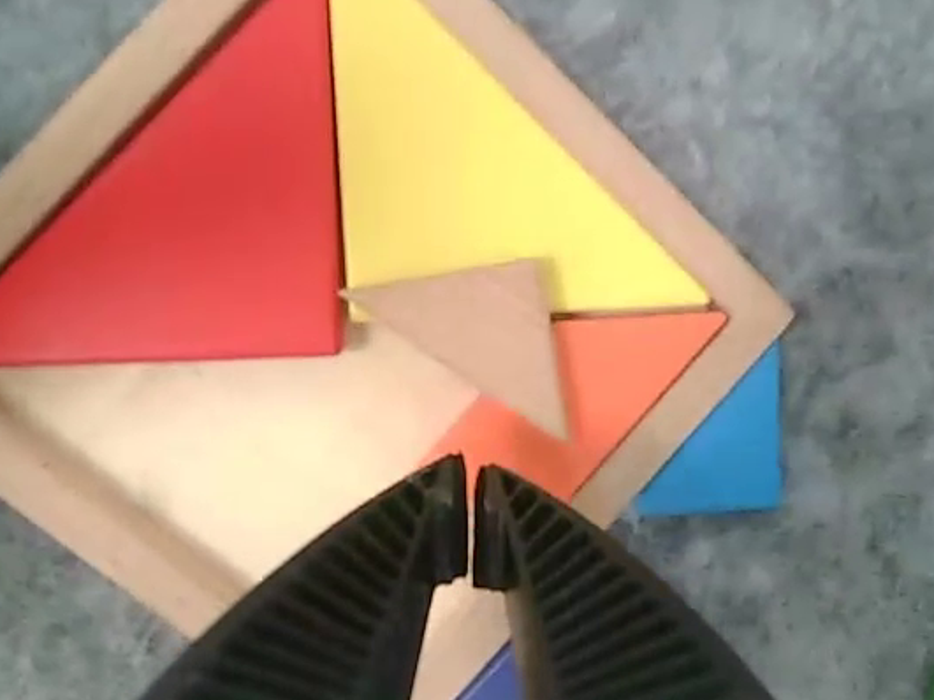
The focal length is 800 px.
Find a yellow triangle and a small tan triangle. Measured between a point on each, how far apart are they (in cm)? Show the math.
Yellow triangle: at (463, 164), depth ≈ 14.3 cm
Small tan triangle: at (482, 329), depth ≈ 14.6 cm
Offset in the image plane ≈ 3.0 cm
Depth offset = 14.6 − 14.3 = 0.3 cm
Total distance = √(offset in the image plane² + depth offset²) = √(3.0² + 0.3²) = 3.0 cm
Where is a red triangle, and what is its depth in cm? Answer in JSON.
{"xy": [197, 233], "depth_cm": 13.7}
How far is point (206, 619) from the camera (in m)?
0.144
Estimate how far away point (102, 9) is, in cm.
14.2
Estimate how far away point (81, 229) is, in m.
0.135
